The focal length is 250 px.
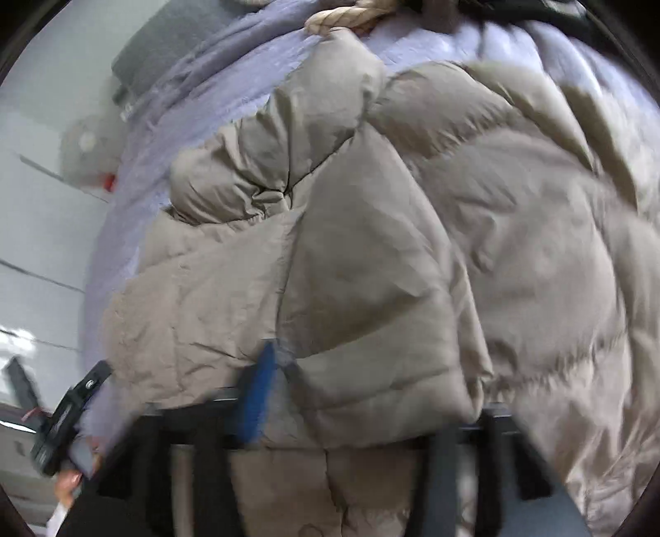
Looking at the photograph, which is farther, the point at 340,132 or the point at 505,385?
the point at 340,132

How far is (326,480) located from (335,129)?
0.886ft

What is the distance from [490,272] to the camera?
0.116 metres

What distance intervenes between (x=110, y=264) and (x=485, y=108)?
81.0 cm

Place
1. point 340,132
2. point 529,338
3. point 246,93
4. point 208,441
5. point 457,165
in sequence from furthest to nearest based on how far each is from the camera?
1. point 246,93
2. point 340,132
3. point 457,165
4. point 529,338
5. point 208,441

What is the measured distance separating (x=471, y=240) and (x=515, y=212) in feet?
0.113

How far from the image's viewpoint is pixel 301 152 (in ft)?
0.669

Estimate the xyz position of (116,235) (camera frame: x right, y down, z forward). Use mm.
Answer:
(-612, -132, 549)

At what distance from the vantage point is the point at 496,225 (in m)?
0.118

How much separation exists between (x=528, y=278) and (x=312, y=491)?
19.2 cm

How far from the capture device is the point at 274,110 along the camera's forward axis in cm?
20.3

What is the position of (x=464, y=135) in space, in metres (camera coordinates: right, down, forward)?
(0.097, -0.100, 0.134)

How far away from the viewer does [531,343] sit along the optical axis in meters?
0.095

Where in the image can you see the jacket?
(412,247)

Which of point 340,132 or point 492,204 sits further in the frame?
point 340,132

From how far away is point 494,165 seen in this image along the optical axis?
12.0 cm

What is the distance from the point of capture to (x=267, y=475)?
150 millimetres

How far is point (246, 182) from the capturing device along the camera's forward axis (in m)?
0.236
